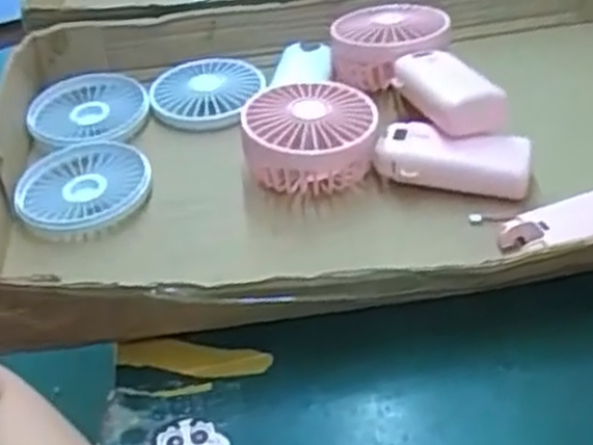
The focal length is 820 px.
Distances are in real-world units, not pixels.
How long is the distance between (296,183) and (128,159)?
0.396 feet

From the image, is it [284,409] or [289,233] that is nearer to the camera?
[284,409]

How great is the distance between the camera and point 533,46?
0.669 metres

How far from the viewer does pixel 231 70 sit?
2.101ft

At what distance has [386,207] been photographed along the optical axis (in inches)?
20.48

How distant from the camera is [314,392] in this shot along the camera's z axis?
0.415 metres

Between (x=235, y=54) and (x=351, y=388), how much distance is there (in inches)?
13.27

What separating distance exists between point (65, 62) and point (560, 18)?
1.311 ft

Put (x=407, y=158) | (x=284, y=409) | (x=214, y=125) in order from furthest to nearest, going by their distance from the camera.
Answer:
(x=214, y=125), (x=407, y=158), (x=284, y=409)

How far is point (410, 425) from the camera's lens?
0.392 metres

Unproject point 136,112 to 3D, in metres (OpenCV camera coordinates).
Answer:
(-0.117, -0.080, 0.600)

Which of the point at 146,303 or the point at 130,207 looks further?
the point at 130,207

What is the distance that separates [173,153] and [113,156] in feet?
0.149

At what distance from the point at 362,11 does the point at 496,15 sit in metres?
0.119

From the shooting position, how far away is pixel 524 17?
2.200ft

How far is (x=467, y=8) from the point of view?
2.197 feet

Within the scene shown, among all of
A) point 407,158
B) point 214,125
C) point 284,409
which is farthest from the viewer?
point 214,125

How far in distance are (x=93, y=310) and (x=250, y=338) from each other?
8.5 cm

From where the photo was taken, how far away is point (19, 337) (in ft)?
1.432

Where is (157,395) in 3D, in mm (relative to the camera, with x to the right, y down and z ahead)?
(-71, 89, 420)

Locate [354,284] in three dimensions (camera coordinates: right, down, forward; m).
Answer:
(0.030, 0.031, 0.415)

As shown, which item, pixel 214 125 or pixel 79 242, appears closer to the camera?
pixel 79 242

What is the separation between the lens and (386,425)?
0.393 meters
